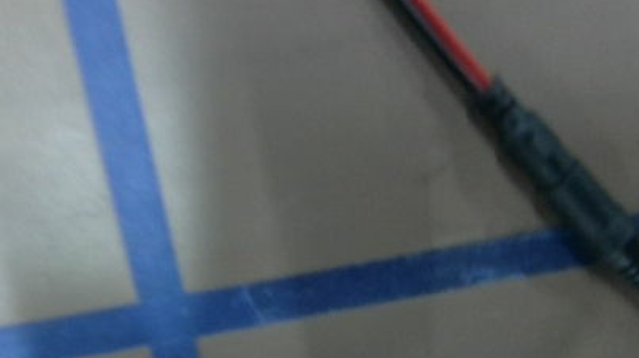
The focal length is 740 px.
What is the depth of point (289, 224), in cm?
15.5
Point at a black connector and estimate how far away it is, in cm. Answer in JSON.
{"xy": [604, 228], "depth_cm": 15.4}
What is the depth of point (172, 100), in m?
0.146
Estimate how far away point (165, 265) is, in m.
0.155
